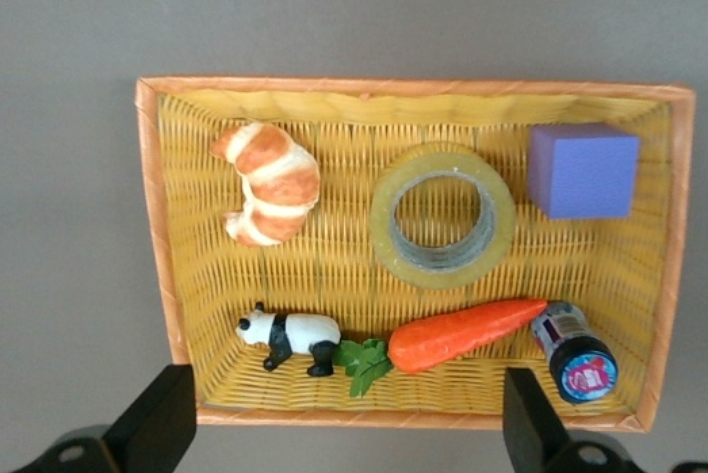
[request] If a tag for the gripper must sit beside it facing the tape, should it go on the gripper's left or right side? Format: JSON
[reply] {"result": "right"}
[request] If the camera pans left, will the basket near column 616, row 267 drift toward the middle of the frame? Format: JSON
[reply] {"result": "no"}
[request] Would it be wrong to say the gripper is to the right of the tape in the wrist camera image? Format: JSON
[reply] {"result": "yes"}
